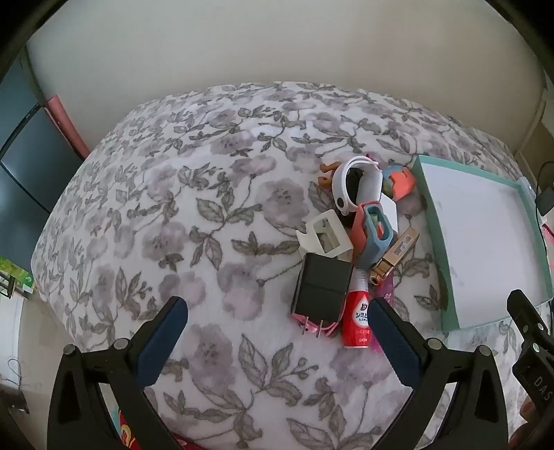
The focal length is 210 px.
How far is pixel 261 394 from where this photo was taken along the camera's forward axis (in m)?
0.161

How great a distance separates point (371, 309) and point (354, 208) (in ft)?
0.360

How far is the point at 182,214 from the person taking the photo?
0.270m

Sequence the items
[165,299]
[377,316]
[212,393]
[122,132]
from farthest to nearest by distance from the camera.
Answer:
[122,132] > [165,299] > [212,393] > [377,316]

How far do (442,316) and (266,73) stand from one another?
63.7 cm

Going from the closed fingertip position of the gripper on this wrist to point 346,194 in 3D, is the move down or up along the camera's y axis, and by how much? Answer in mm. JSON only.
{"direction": "up", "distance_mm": 74}

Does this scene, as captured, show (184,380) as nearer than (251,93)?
Yes

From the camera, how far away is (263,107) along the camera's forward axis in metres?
0.379

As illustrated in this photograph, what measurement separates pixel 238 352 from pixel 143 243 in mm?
197

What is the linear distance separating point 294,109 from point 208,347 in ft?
1.353

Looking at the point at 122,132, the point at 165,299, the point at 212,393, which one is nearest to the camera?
the point at 212,393

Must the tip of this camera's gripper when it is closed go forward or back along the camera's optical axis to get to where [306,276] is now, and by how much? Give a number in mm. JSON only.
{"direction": "forward", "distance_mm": 34}

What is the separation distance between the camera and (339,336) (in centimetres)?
18.0

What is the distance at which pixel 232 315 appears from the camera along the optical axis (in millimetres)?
201

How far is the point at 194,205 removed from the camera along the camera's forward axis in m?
0.274

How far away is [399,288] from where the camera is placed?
0.192m

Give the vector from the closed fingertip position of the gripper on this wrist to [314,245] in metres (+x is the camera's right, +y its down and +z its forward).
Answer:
(0.037, -0.027, 0.071)

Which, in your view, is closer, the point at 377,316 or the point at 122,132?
the point at 377,316

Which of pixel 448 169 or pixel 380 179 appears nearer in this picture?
pixel 380 179

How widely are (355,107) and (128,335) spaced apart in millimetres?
538

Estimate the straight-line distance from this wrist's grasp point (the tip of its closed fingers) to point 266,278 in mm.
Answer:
86

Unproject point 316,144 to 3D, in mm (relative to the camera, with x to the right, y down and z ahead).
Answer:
(62, -145, 303)

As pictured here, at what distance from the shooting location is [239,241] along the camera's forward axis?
0.240m

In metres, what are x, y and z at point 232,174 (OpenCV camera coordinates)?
(-0.063, -0.092, 0.292)

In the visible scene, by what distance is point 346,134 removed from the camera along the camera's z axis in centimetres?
30.7

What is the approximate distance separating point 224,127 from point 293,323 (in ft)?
1.165

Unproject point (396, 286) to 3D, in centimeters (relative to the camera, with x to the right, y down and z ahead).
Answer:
(12.7, 5.1, 19.4)
